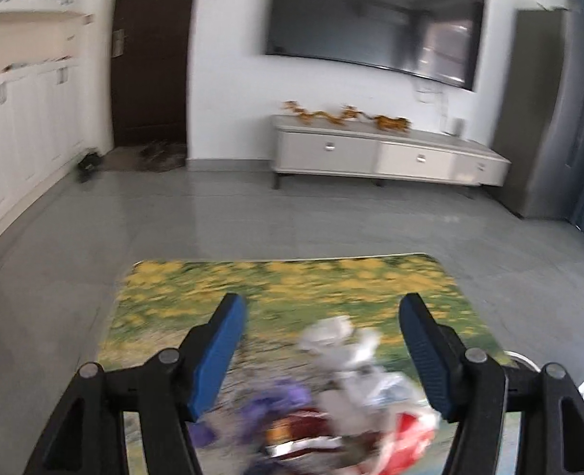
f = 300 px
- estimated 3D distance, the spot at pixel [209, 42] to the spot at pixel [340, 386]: 194 centimeters
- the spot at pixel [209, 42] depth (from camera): 152 centimeters
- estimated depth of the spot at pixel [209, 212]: 155 centimeters
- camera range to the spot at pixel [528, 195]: 168 centimeters
